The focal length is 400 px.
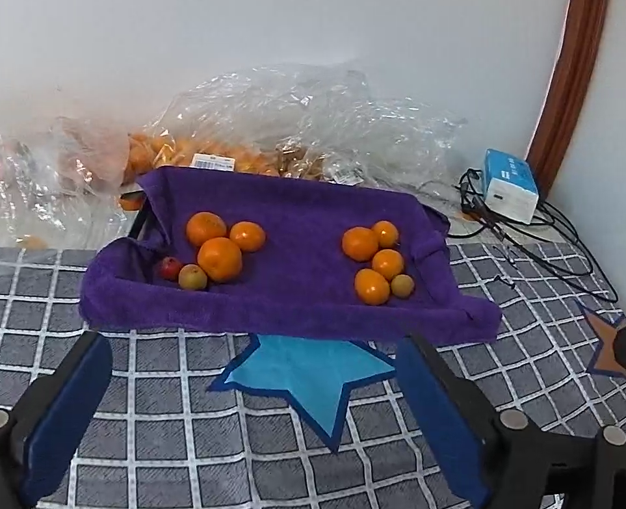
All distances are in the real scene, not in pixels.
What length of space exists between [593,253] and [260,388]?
0.657 meters

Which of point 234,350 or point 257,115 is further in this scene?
point 257,115

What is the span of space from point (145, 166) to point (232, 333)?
28.8 centimetres

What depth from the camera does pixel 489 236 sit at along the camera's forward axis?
1.785 ft

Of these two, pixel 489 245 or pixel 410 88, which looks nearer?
pixel 489 245

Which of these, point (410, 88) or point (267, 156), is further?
point (410, 88)

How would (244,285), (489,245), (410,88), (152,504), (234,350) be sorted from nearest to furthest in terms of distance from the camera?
1. (152,504)
2. (234,350)
3. (244,285)
4. (489,245)
5. (410,88)

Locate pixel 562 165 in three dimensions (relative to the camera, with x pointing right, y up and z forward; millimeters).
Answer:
(514, 167, 683)

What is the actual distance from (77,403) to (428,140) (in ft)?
1.902

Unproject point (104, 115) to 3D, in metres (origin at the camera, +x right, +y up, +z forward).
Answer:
(-0.310, 0.209, 0.516)

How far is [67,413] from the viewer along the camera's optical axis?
0.074m

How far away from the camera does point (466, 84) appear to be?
0.615m

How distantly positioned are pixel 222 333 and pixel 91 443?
0.480 feet

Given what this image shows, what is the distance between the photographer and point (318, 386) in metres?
0.318

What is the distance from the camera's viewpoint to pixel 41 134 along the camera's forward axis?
38.0 centimetres

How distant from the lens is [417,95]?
61.2cm

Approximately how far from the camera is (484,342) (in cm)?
38.3

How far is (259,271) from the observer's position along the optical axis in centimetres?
39.6

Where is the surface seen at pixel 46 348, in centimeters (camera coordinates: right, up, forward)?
(-22.1, -8.4, 27.6)

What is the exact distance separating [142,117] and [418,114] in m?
0.410

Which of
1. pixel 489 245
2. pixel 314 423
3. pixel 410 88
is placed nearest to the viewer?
pixel 314 423

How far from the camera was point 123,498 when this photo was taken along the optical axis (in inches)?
8.16

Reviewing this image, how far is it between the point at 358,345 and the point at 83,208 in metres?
0.319
